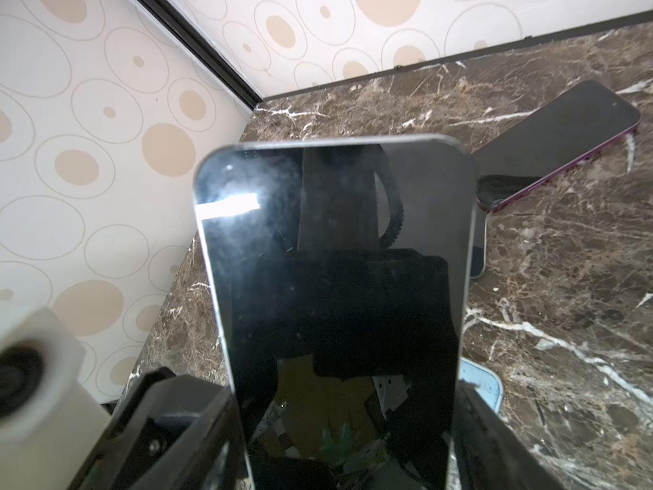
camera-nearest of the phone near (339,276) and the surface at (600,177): The phone near (339,276).
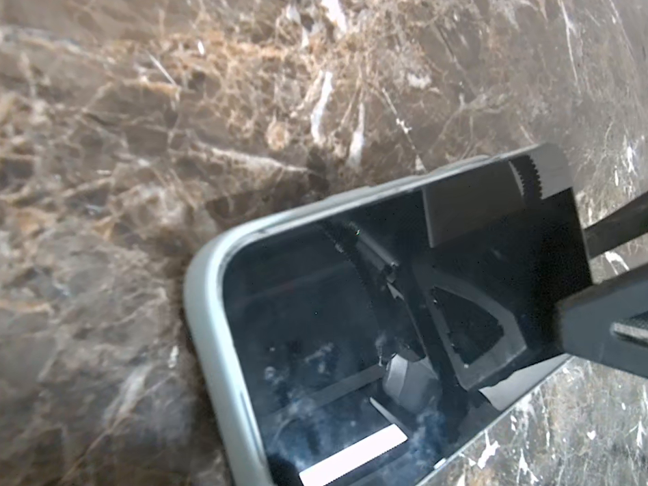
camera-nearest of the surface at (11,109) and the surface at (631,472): The surface at (11,109).
